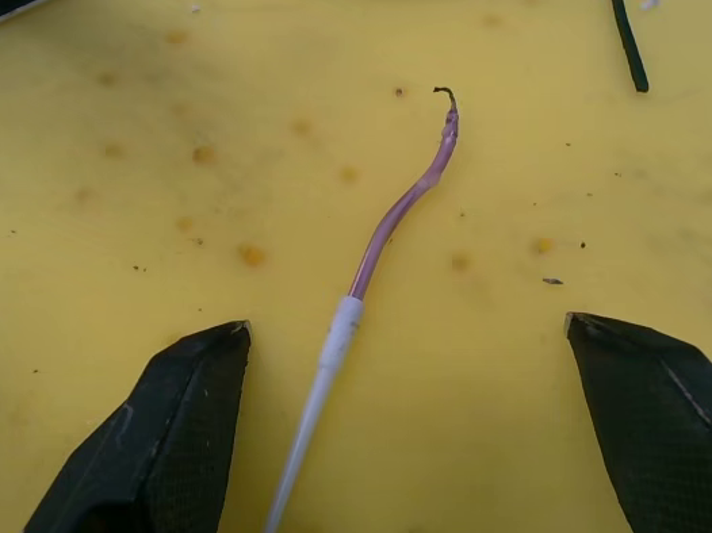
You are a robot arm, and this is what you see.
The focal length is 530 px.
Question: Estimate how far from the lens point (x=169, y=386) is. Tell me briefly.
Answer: Measured from the camera, point (x=169, y=386) is 0.08 metres away.

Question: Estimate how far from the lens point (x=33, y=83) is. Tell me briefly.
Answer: Measured from the camera, point (x=33, y=83) is 0.13 metres away.

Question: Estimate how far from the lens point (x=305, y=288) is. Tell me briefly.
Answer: Measured from the camera, point (x=305, y=288) is 0.11 metres away.

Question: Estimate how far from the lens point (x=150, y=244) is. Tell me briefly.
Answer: Measured from the camera, point (x=150, y=244) is 0.11 metres away.

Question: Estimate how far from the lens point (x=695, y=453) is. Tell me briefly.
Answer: Measured from the camera, point (x=695, y=453) is 0.07 metres away.

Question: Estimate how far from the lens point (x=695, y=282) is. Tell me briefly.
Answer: Measured from the camera, point (x=695, y=282) is 0.12 metres away.

